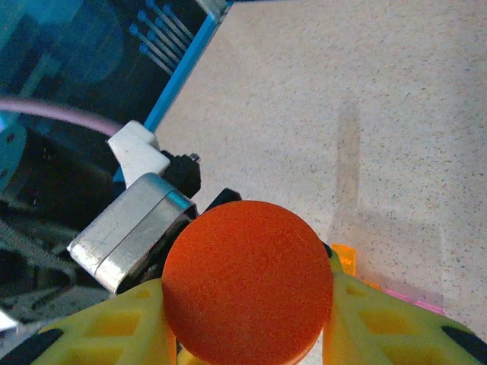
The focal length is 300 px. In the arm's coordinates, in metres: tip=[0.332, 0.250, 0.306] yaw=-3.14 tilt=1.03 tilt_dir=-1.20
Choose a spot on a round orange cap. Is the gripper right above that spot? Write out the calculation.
Round orange cap: at (247, 281)
Where the gripper would land: (249, 296)
Offset right in the image ≈ 0.009 m
Offset up in the image ≈ 0.002 m
Image right, in the arm's axes = (cos(yaw), sin(yaw)) = (cos(-3.14), sin(-3.14)) = (-1.000, -0.002)
Image up, in the arm's axes = (-sin(yaw), cos(yaw)) = (0.002, -1.000)
Move = offset right × image right + offset up × image up = 0.009 × (-1.000, -0.002) + 0.002 × (0.002, -1.000) = (-0.009, -0.002) m
New position = tip + move = (0.332, 0.250) + (-0.009, -0.002) = (0.323, 0.248) m
Distance to move = √((-0.009)² + (-0.002)²) = 0.009 m
Lined up (within 0.02 m)? 0.009 < 0.02, so yes
